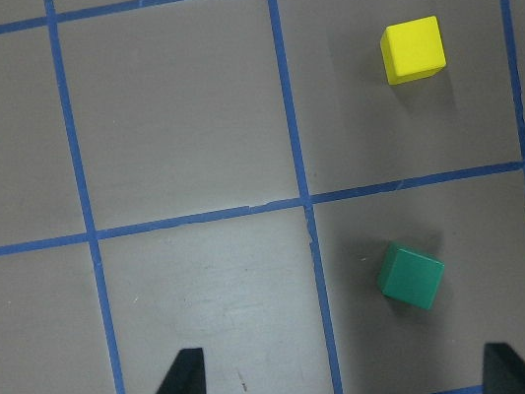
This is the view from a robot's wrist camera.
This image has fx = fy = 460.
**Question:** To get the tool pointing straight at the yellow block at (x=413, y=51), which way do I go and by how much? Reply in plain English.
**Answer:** To aim the arm at the yellow block at (x=413, y=51), jog it 3.5 inches right and 6.3 inches up.

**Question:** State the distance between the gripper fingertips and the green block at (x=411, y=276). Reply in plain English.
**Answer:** The distance from the fingertips to the green block at (x=411, y=276) is 11.9 inches.

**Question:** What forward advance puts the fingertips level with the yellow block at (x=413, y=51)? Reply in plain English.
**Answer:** Along the tool axis, the yellow block at (x=413, y=51) sits beyond the tool tip by 11.8 inches.

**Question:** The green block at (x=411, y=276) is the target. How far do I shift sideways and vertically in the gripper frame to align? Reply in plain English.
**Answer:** Aligning the claw with the green block at (x=411, y=276) in gripper coordinates takes 3.5 inches right and 2.3 inches down.

